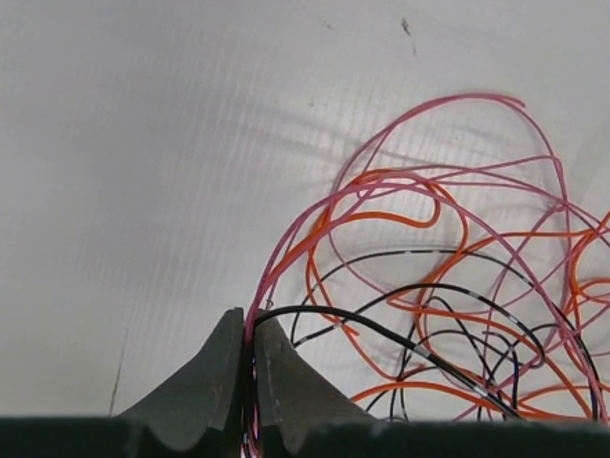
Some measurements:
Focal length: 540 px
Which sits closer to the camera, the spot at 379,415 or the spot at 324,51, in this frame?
the spot at 324,51
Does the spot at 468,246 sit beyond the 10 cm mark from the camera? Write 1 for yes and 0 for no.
1
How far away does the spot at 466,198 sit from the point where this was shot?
approx. 26.4 cm
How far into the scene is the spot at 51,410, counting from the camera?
approx. 27.0 cm
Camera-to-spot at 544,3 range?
approx. 24.7 cm
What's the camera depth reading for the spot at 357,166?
approx. 25.5 cm
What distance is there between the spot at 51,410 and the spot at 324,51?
approx. 22.7 cm
